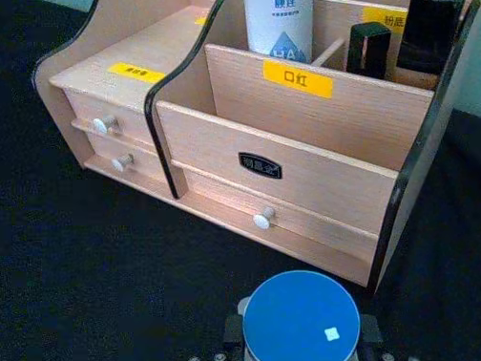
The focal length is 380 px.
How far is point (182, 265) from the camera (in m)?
0.26
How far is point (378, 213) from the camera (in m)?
0.20
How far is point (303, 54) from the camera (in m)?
0.25
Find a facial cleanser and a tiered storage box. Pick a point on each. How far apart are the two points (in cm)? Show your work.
Facial cleanser: at (278, 18), depth ≈ 23.0 cm
Tiered storage box: at (355, 130), depth ≈ 24.5 cm
Offset across the image ≈ 8.3 cm
Depth offset = 24.5 - 23.0 = 1.5 cm
Distance = √(offset across the image² + depth offset²) = √(8.3² + 1.5²) = 8.4 cm
